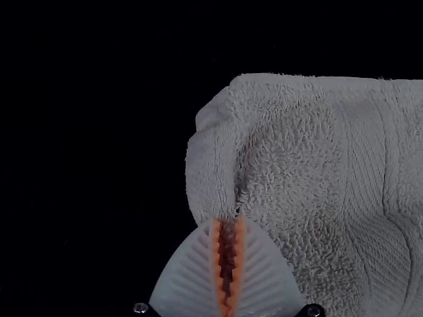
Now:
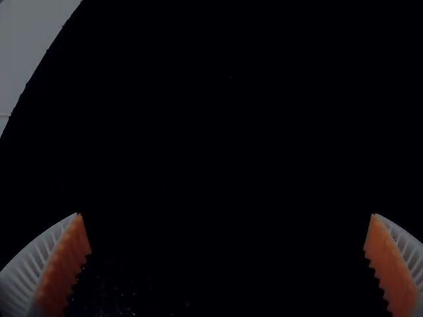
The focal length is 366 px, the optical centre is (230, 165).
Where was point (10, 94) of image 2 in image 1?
out of view
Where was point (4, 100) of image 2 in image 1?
out of view
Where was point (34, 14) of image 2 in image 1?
out of view
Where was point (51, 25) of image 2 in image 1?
out of view
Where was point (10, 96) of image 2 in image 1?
out of view
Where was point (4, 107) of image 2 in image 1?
out of view
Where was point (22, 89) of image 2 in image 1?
out of view
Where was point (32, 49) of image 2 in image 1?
out of view
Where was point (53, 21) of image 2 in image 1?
out of view
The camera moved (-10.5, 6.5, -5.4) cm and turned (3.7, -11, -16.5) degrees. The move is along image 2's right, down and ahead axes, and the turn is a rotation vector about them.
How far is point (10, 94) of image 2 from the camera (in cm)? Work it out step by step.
In image 1: out of view, so can't triangulate
Estimated depth ≈ 28.3 cm
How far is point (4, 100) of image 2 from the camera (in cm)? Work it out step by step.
In image 1: out of view, so can't triangulate
Estimated depth ≈ 28.0 cm
